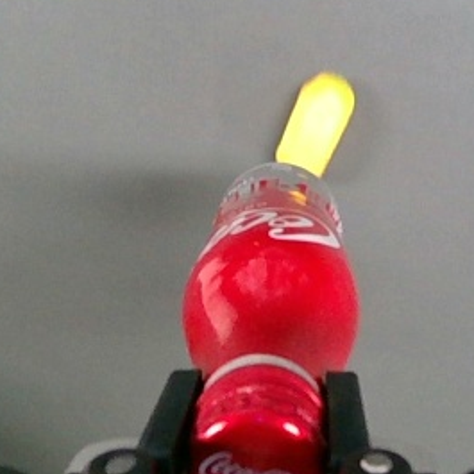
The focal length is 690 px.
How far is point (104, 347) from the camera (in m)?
0.59
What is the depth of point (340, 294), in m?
0.18
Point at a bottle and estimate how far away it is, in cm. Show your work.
Position in the image: (272, 290)
Edge pixels: (188, 347), (351, 347)
Span in the image = 351 − 188 = 163 px
Actual span ≈ 4.2 cm
Depth = focal length × actual span / span in the image = 690 × 4.2 / 163 = 17.8 cm
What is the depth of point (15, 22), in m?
0.53
